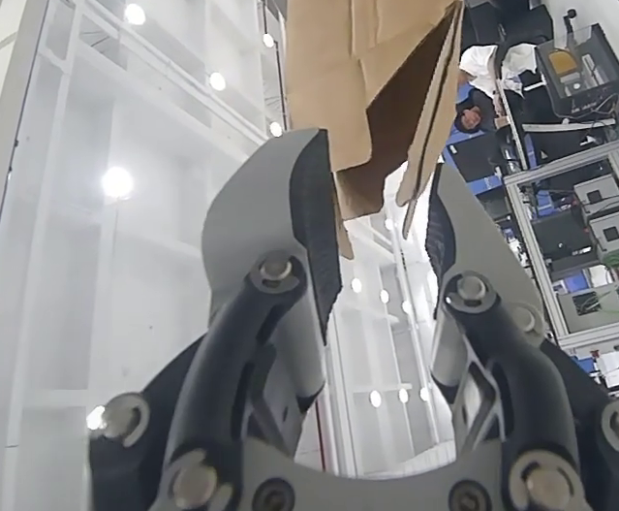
Input: Roughly how far is point (441,219) from point (567,412) in the actual scene?
Output: around 0.05 meters
Input: Point (213,70) is how far from the camera?
Output: around 6.88 meters
Input: Find the depth of point (441,219).
Output: around 0.11 meters
Input: Depth to point (153,152), please.
Output: around 5.81 meters
